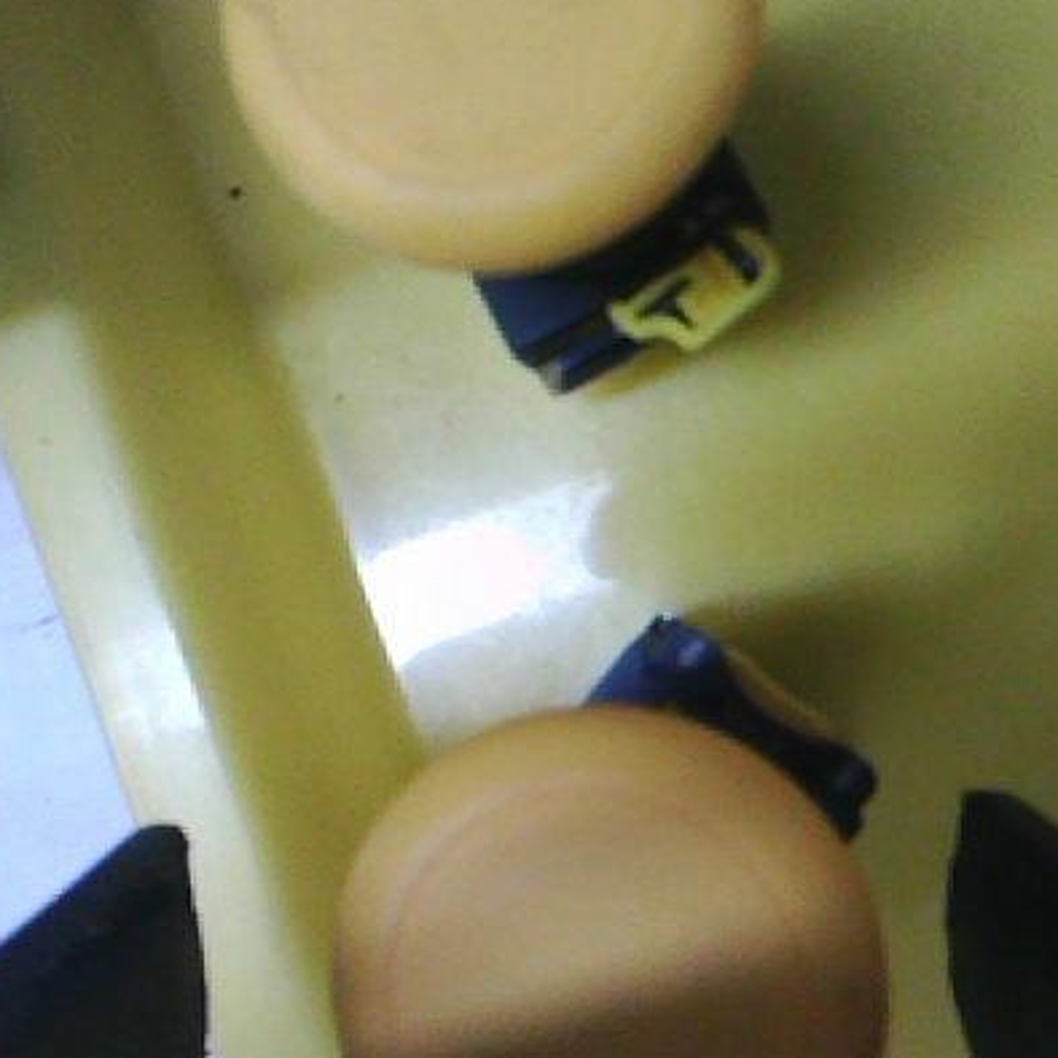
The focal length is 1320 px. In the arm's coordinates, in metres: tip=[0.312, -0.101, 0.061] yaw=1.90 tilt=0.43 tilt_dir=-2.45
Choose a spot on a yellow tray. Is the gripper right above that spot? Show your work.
Yellow tray: pixel (1048, 482)
Spot straight below the gripper: (594, 914)
Gap right in the image ≈ 0.049 m
Gap up in the image ≈ 0.041 m
Image right, in the arm's axes = (cos(yaw), sin(yaw)) = (cos(1.90), sin(1.90)) = (-0.323, 0.946)
Image up, in the arm's axes = (-sin(yaw), cos(yaw)) = (-0.946, -0.323)
Move = gap right × image right + gap up × image up = 0.049 × (-0.323, 0.946) + 0.041 × (-0.946, -0.323) = (-0.055, 0.033) m
Target = tip + move = (0.312, -0.101) + (-0.055, 0.033) = (0.257, -0.068) m
Length of the move = √((-0.055)² + 0.033²) = 0.064 m
Lined up (within 0.02 m)? 0.064 ≥ 0.02, so no
